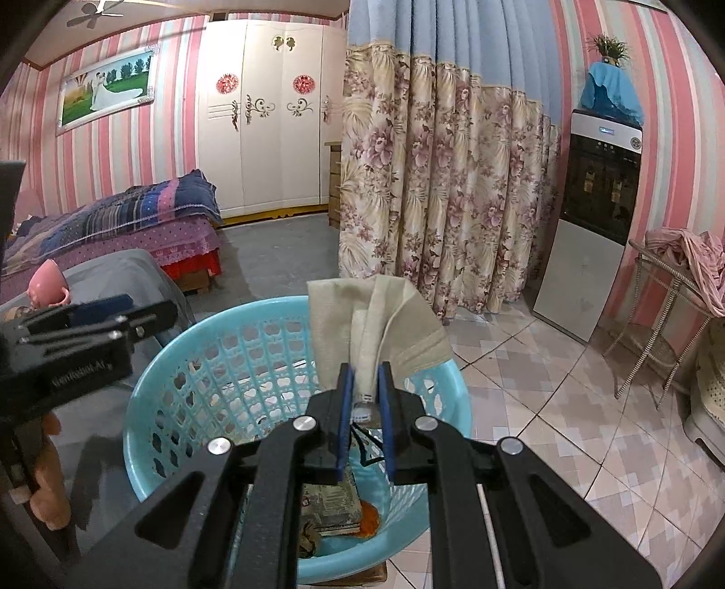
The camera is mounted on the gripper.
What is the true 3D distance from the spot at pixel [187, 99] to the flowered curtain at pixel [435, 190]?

304.9 centimeters

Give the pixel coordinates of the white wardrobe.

[268, 123]

